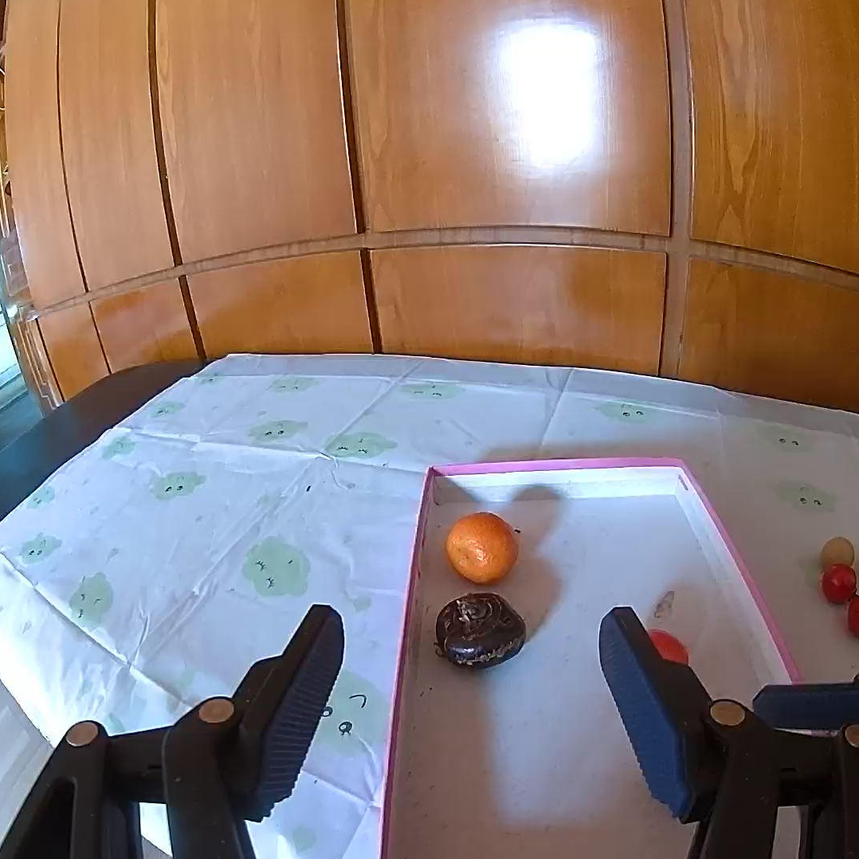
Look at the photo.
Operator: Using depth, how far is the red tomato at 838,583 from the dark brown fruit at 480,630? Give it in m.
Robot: I get 0.234 metres.
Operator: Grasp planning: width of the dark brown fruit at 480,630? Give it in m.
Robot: I'd put it at 0.044 metres.
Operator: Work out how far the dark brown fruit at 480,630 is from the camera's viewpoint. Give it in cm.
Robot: It's roughly 22.9 centimetres from the lens.
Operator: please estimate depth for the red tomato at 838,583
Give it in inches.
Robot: Roughly 9.7 inches from the viewpoint.
